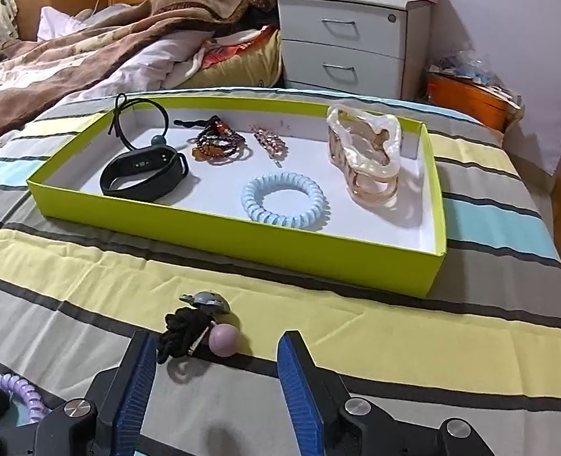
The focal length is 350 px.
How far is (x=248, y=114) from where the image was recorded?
0.979ft

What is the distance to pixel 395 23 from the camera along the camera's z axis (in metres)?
0.775

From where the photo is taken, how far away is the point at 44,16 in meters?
1.435

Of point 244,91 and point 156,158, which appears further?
point 244,91

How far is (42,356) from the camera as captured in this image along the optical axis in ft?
0.475

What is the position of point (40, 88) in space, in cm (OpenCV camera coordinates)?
(-57.2, -36.5, 66.7)

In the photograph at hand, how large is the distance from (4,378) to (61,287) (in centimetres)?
7.0

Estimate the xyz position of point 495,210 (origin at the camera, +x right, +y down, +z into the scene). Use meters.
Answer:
(0.167, -0.016, 0.232)

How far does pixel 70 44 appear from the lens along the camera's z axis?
43.99 inches

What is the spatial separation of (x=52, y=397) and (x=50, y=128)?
1.204 ft

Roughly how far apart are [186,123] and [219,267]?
0.162m

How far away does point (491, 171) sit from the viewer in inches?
10.66

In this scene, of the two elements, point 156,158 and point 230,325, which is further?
point 156,158

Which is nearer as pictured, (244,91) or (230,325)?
(230,325)

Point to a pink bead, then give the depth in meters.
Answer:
(224, 340), 0.148 meters

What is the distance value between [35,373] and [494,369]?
0.777 feet

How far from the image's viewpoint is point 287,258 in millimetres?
183

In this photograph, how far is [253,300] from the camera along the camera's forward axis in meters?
0.177
